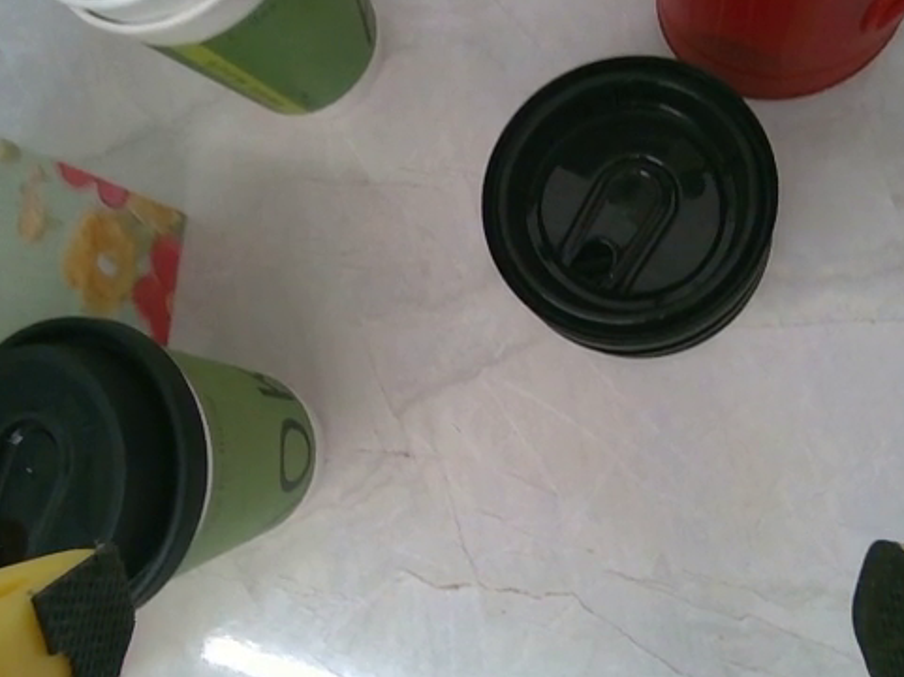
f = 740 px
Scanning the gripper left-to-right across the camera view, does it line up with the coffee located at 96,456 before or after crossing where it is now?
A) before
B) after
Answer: A
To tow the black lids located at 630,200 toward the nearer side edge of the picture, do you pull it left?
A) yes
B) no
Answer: B
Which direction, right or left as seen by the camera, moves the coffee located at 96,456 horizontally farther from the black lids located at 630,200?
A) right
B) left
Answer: B
